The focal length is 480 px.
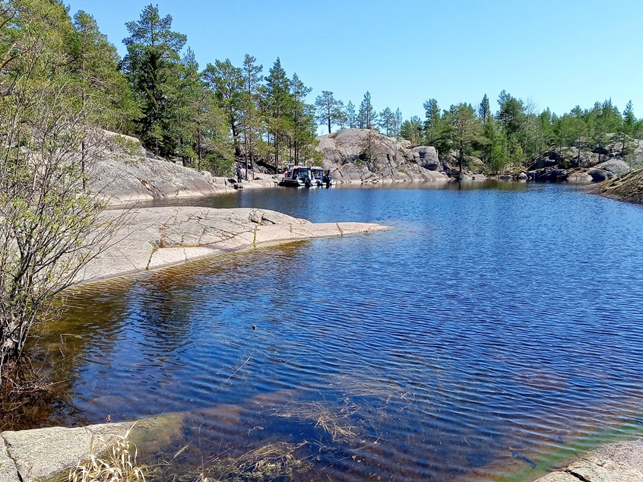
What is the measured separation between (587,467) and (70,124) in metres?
10.4

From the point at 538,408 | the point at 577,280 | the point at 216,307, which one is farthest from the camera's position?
the point at 577,280

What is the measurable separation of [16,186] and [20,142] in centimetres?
106

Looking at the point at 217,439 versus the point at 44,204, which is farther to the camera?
the point at 44,204

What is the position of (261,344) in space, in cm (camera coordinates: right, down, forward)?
(-147, 253, 1153)

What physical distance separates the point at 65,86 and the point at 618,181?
6696 centimetres

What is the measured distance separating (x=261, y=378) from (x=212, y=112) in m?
64.8

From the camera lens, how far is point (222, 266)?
66.2 ft

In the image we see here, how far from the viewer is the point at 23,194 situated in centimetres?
861

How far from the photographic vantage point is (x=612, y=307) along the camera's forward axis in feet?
47.6

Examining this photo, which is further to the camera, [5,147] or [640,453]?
[5,147]

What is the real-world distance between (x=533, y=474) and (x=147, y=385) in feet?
22.6

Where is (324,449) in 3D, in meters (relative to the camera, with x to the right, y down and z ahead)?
(0.05, 3.15, 7.08)

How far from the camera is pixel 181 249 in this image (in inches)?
841

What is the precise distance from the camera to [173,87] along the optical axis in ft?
208

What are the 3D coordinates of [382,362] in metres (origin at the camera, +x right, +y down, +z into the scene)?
(1.36, 2.69, 10.47)

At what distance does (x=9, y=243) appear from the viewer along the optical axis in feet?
28.6

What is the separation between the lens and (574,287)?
16.9m

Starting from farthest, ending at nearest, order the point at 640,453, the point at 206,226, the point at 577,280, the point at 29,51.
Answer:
the point at 206,226 > the point at 577,280 > the point at 29,51 > the point at 640,453

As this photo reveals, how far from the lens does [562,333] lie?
40.6 feet

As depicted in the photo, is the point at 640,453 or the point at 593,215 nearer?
the point at 640,453

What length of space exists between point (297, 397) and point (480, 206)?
45.5 meters

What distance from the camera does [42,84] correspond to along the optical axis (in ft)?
34.6
